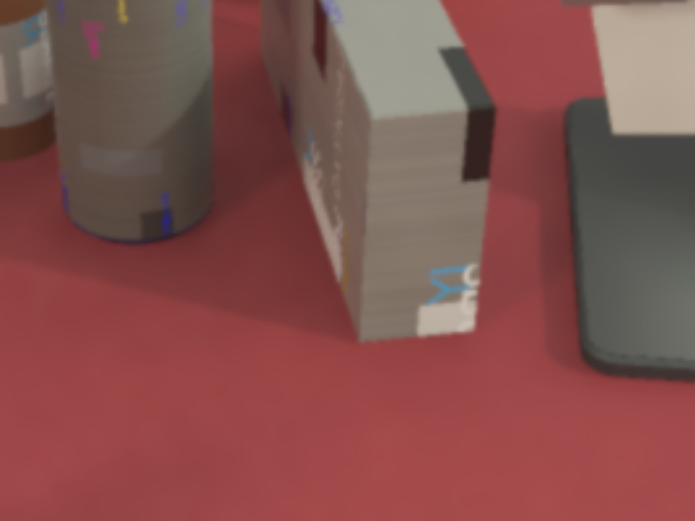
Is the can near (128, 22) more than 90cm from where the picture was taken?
nope
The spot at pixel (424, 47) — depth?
approximately 50.1cm
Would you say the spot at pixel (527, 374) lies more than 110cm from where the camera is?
nope
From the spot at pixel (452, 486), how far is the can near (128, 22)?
approximately 17.0cm
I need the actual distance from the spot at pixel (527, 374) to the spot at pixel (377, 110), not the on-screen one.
approximately 9.8cm
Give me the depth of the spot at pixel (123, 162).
approximately 53.2cm
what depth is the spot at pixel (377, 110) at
approximately 47.2cm
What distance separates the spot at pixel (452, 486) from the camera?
approximately 47.1cm
